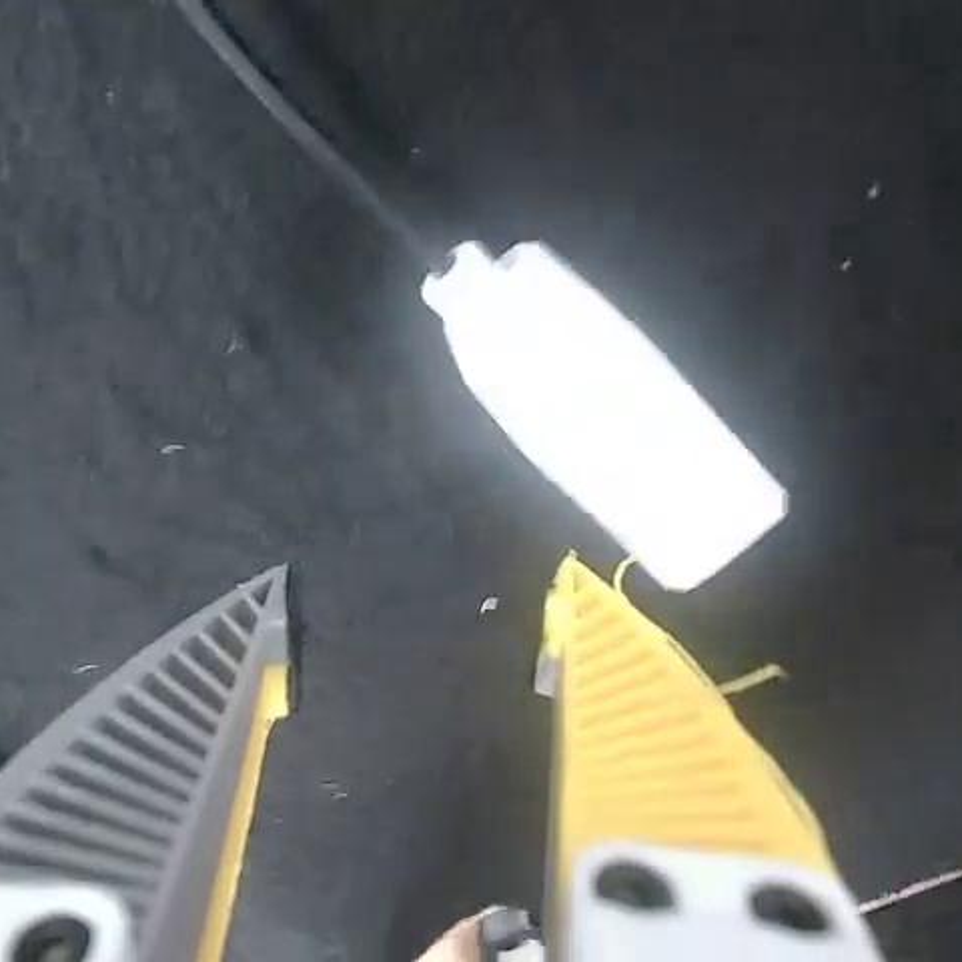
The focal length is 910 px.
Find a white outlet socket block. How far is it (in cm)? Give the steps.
Pixel: (602, 411)
Edge pixels: (534, 466), (655, 346)
Size in pixels = √((655 − 534)² + (466 − 346)²) = 170 px
Actual size ≈ 2.8 cm
Depth = focal length × actual size / size in pixels = 910 × 2.8 / 170 = 15.0 cm
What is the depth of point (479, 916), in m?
0.20
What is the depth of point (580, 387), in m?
0.15
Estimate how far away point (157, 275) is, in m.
0.14
